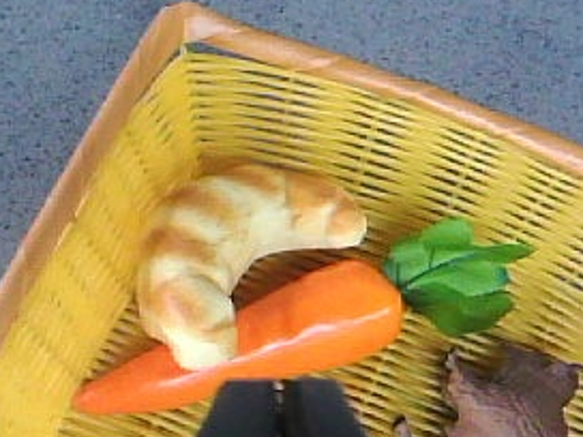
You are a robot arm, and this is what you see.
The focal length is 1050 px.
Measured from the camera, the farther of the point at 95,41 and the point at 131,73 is the point at 95,41.
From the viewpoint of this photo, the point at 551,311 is 49 centimetres away.
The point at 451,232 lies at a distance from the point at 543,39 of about 18 centimetres.
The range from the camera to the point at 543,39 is 58 centimetres.
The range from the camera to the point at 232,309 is 42 centimetres.
